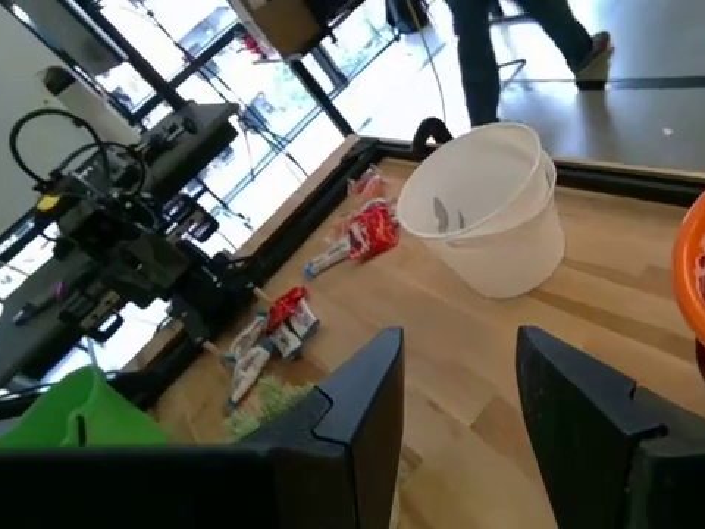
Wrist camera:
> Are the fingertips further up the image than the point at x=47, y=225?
No.
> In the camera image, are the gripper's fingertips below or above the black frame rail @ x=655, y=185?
The gripper's fingertips appear below the black frame rail @ x=655, y=185 in the camera image.
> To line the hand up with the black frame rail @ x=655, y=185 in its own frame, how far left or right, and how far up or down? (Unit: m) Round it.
Move 0.21 meters to the right and 0.03 meters down.
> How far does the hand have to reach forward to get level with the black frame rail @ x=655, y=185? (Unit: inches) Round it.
About 14 inches along the axis.
